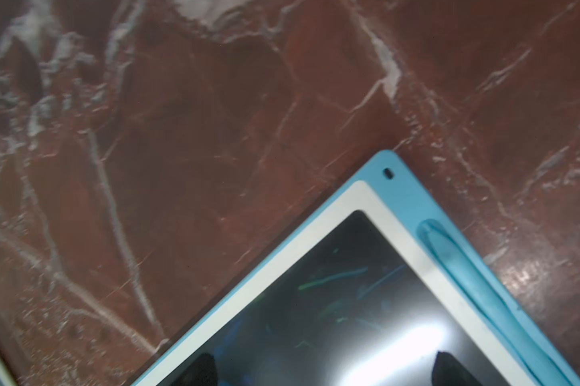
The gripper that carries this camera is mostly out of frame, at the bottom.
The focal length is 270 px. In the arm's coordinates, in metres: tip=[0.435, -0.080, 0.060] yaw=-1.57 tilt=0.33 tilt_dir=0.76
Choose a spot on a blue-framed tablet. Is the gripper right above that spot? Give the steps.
Blue-framed tablet: at (376, 292)
Where the gripper would land: (344, 302)
Gap right in the picture ≈ 0.015 m
Gap up in the picture ≈ 0.007 m
Picture right, in the arm's axes = (cos(yaw), sin(yaw)) = (cos(-1.57), sin(-1.57)) = (0.001, -1.000)
Picture up, in the arm's axes = (-sin(yaw), cos(yaw)) = (1.000, 0.001)
Move = gap right * picture right + gap up * picture up = 0.015 * (0.001, -1.000) + 0.007 * (1.000, 0.001) = (0.007, -0.015) m
Goal = tip + move = (0.435, -0.080) + (0.007, -0.015) = (0.442, -0.095) m
Distance to move = sqrt(0.007^2 + (-0.015)^2) = 0.017 m
Lined up (within 0.02 m)? 0.017 < 0.02, so yes
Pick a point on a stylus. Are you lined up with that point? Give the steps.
Stylus: at (445, 250)
Where the gripper would land: (344, 302)
Gap right in the picture ≈ 0.044 m
Gap up in the picture ≈ 0.031 m
Picture right, in the arm's axes = (cos(yaw), sin(yaw)) = (cos(-1.57), sin(-1.57)) = (0.001, -1.000)
Picture up, in the arm's axes = (-sin(yaw), cos(yaw)) = (1.000, 0.001)
Move = gap right * picture right + gap up * picture up = 0.044 * (0.001, -1.000) + 0.031 * (1.000, 0.001) = (0.031, -0.044) m
Goal = tip + move = (0.435, -0.080) + (0.031, -0.044) = (0.466, -0.124) m
Distance to move = sqrt(0.031^2 + (-0.044)^2) = 0.054 m
Lined up (within 0.02 m)? 0.054 >= 0.02, so no
